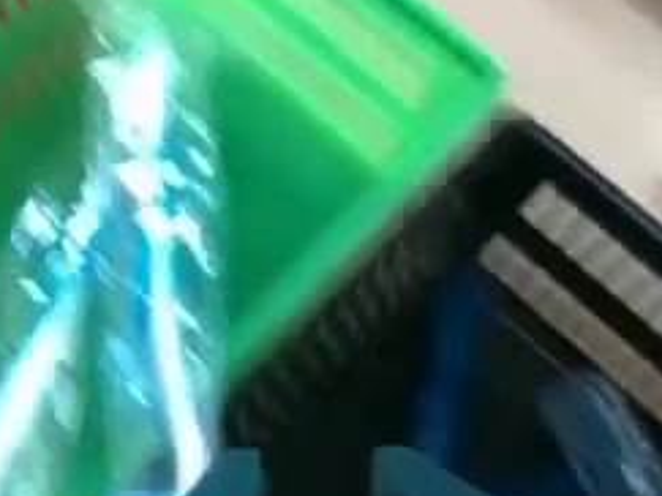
What's the z-distance of the spot at pixel [200, 170] from the camera, in cm?
About 20.7 centimeters.
Estimate how far from the lens the spot at pixel [399, 279] is. Use cm.
It's roughly 21.9 centimeters from the lens.
camera distance: the spot at pixel [85, 451] less than the spot at pixel [469, 183]? Write 1 for yes and 0 for no.
1
Along the viewing direction, how far away is the spot at pixel [129, 211], in cm?
Somewhere near 19.2 centimeters.
Distance between the spot at pixel [129, 211] and the spot at pixel [317, 478] please
Use cm.
Somewhere around 8.3 centimeters.
